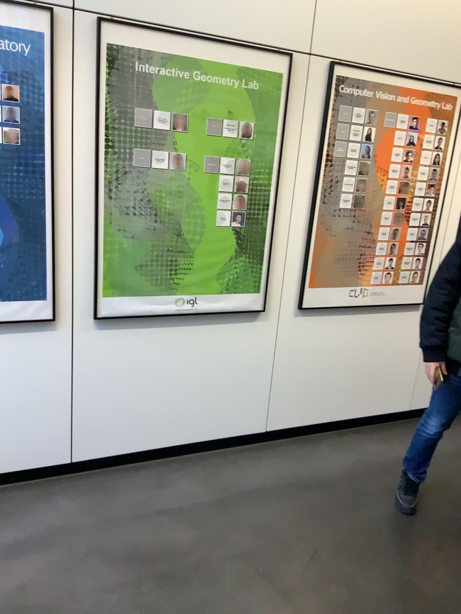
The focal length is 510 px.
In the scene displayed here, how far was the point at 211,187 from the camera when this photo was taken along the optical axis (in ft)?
8.16

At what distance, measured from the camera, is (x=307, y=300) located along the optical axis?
2922 millimetres

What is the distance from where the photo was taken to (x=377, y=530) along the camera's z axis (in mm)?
2412

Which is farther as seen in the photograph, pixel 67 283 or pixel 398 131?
pixel 398 131

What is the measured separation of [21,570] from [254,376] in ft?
4.83

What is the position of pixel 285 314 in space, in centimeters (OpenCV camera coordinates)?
(32, 8, 290)

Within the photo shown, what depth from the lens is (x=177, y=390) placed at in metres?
2.75

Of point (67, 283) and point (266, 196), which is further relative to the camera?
point (266, 196)

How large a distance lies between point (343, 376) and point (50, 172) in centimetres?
208

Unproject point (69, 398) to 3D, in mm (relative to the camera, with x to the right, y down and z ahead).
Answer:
(-783, 480, 2506)

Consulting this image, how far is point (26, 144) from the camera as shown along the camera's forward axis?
209cm

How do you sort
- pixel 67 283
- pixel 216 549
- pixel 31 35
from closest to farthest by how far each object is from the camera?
pixel 31 35 < pixel 216 549 < pixel 67 283

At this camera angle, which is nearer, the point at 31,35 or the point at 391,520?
the point at 31,35

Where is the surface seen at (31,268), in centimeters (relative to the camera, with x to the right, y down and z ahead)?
(-87, -14, 225)

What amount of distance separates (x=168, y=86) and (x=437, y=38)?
1.59 meters

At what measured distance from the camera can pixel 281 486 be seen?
105 inches

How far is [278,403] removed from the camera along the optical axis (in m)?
3.06

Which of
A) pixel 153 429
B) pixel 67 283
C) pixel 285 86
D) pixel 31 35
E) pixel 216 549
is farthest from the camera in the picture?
pixel 153 429

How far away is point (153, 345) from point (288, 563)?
118cm

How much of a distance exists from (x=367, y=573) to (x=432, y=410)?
77 centimetres

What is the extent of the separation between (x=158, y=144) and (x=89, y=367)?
43.9 inches

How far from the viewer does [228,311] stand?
107 inches

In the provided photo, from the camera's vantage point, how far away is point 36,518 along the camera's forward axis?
7.46ft
